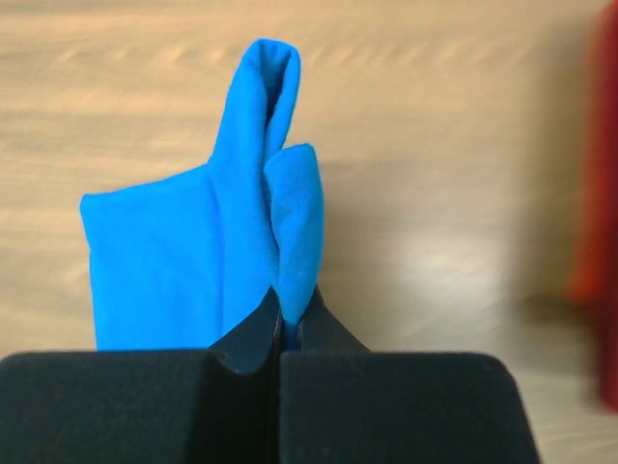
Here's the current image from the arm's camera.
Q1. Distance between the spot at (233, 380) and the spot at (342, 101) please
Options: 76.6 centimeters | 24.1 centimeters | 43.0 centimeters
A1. 24.1 centimeters

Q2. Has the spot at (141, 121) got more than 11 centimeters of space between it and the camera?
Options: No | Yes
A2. Yes

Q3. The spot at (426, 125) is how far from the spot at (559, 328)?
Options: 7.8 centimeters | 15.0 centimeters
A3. 15.0 centimeters

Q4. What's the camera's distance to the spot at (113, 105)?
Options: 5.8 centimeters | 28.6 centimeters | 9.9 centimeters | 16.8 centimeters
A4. 28.6 centimeters

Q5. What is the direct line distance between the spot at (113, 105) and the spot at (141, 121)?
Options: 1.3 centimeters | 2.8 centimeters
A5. 2.8 centimeters

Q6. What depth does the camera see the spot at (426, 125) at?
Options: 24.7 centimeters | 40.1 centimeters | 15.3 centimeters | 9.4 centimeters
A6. 24.7 centimeters

